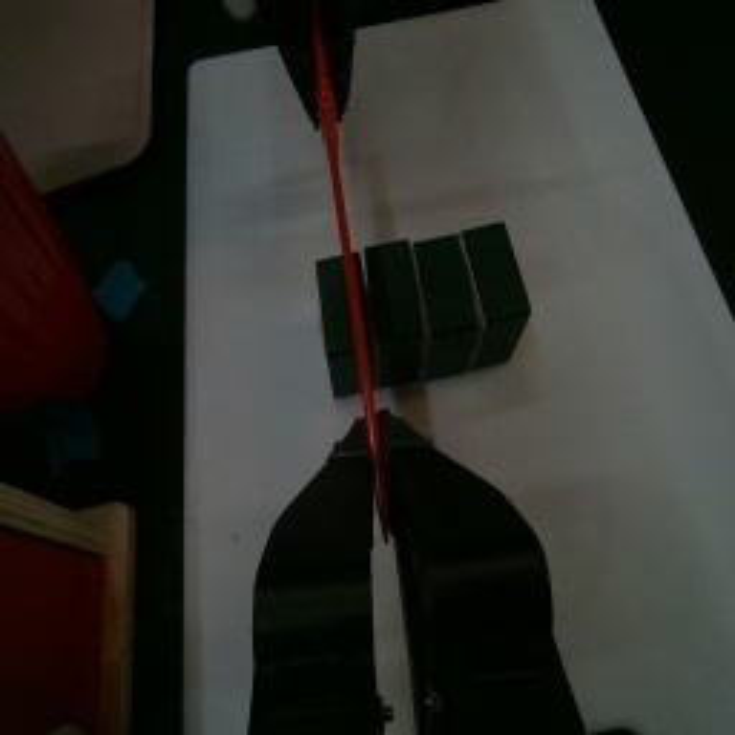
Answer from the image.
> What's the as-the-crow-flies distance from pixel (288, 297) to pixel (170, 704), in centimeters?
13.5 cm
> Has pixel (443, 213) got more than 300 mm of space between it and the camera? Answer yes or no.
No
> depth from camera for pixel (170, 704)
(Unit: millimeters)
164 mm
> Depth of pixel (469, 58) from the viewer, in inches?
10.2 in
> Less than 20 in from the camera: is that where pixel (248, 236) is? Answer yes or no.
Yes
